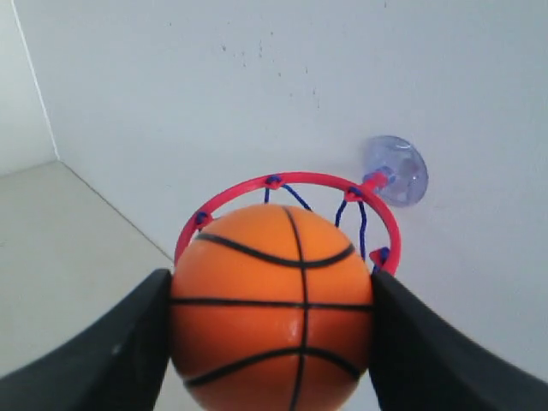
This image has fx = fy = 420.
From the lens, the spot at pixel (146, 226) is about fifty-six centimetres away.
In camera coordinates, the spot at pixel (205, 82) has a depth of thirty-four centimetres.
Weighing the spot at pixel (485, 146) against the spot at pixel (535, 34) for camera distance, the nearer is the spot at pixel (535, 34).
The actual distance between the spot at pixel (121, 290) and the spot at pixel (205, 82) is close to twenty-eight centimetres.
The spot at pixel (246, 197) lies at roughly thirty-four centimetres from the camera.
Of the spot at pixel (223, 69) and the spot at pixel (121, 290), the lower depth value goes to the spot at pixel (223, 69).
